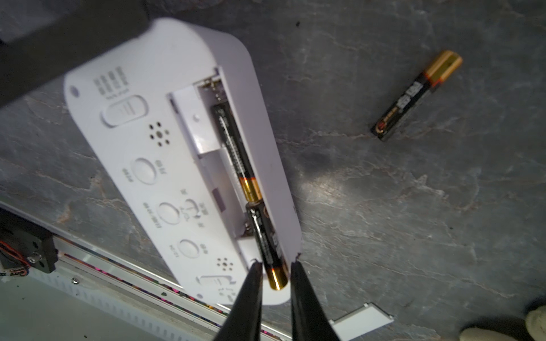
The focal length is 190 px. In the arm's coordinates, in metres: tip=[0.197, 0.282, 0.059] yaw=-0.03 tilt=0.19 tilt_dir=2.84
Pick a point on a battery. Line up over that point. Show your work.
Battery: pixel (448, 60)
Spot straight below the gripper: (275, 274)
Offset right in the image ~ 0.067 m
Offset up in the image ~ 0.090 m
Image right, in the arm's axes = (cos(yaw), sin(yaw)) = (cos(-0.03), sin(-0.03)) = (1.000, -0.030)
Image up, in the arm's axes = (-sin(yaw), cos(yaw)) = (0.030, 1.000)
Move = offset right * image right + offset up * image up = 0.067 * (1.000, -0.030) + 0.090 * (0.030, 1.000) = (0.070, 0.088) m
Goal = tip + move = (0.197, 0.282) + (0.070, 0.088) = (0.267, 0.370) m
Length of the move = sqrt(0.070**2 + 0.088**2) = 0.112 m
Lined up to begin with (within 0.02 m)? 0.112 >= 0.02, so no
